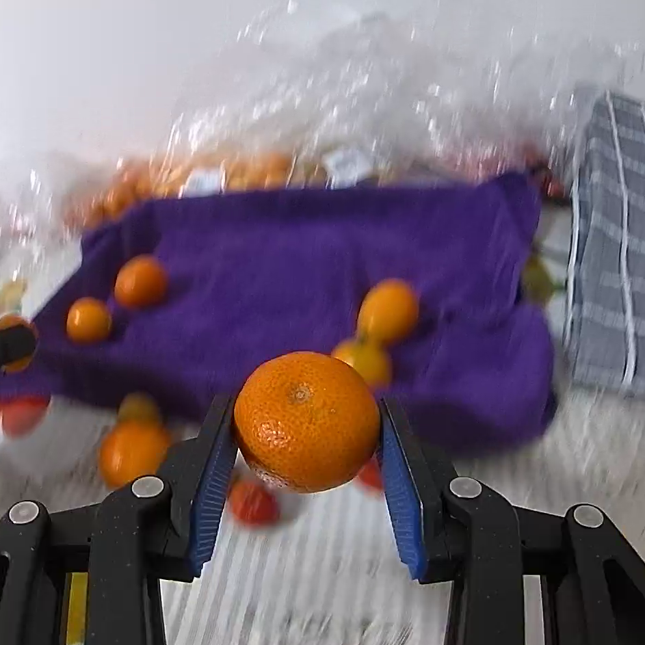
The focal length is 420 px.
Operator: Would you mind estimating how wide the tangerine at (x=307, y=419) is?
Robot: 3.7 cm.
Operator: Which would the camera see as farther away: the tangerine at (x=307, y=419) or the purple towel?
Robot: The purple towel.
